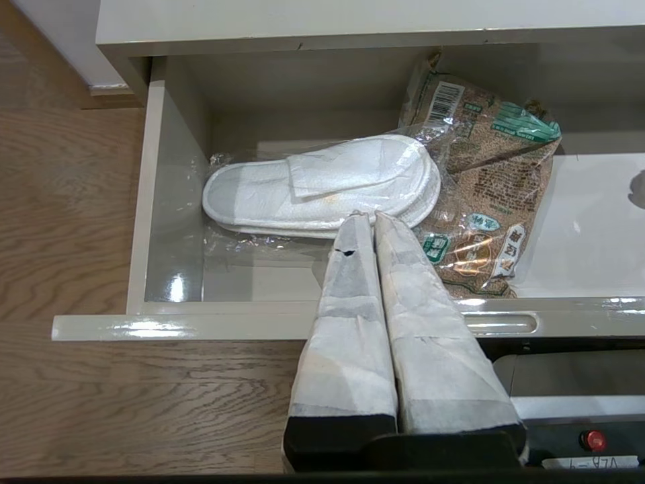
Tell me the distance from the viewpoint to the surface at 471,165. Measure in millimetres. 503 mm
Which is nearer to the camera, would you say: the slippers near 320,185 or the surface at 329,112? the slippers near 320,185
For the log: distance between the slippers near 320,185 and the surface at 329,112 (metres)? 0.148 m
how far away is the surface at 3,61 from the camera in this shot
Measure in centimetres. 112.9 cm
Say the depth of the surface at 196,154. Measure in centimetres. 52.1 cm
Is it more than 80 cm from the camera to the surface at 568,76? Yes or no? no
